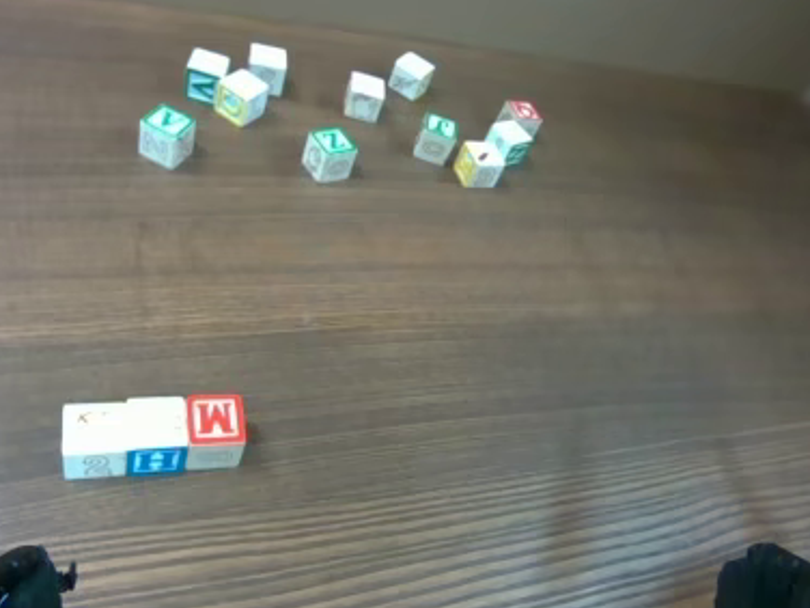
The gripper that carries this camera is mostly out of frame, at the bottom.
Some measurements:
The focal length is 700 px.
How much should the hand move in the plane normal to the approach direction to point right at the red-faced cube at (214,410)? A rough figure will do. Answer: It's 101 mm to the left and 132 mm down in the gripper's frame.
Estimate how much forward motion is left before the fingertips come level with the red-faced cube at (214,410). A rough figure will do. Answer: 253 mm ahead.
